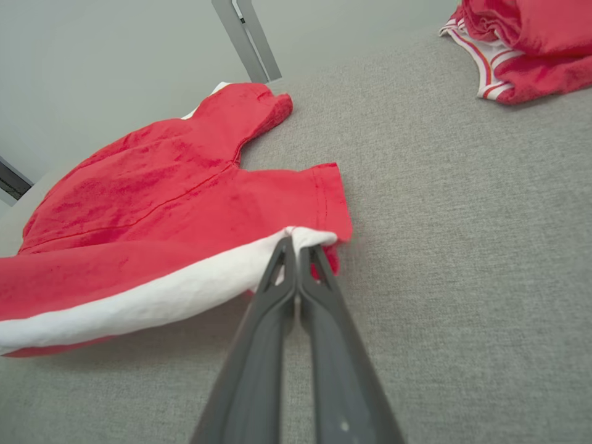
Which lies at a shorter distance from the camera: the spot at (520,258) or the spot at (137,361)? Answer: spot at (520,258)
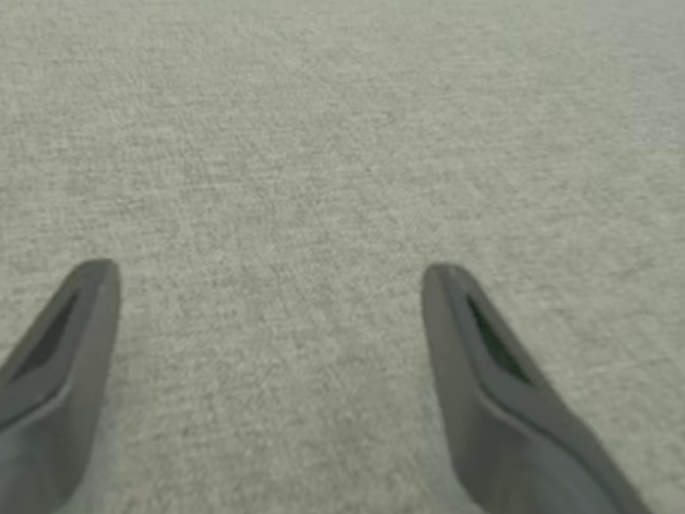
Which lies at a shorter distance from the camera: the spot at (125,462) or the spot at (398,340)? Answer: spot at (125,462)
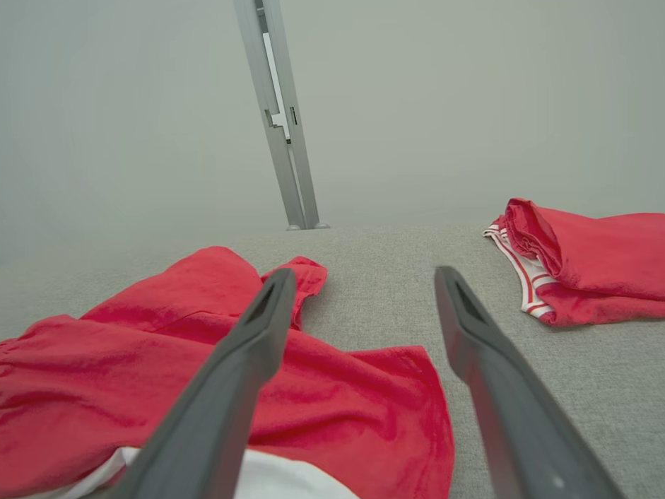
Which lies at a shorter distance from the camera: the spot at (46,454) or the spot at (654,64)? Answer: spot at (46,454)
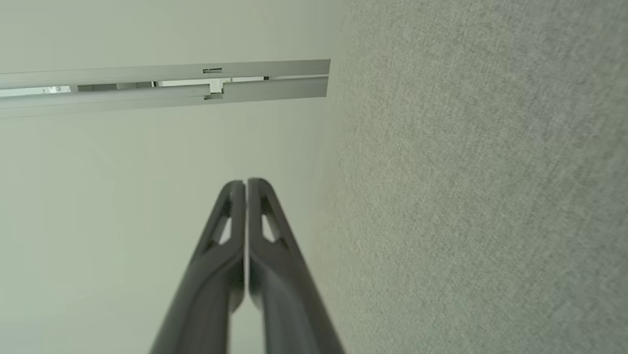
Which lies at a shorter distance from the camera: the spot at (374,288) or the spot at (63,68)? Answer: spot at (374,288)
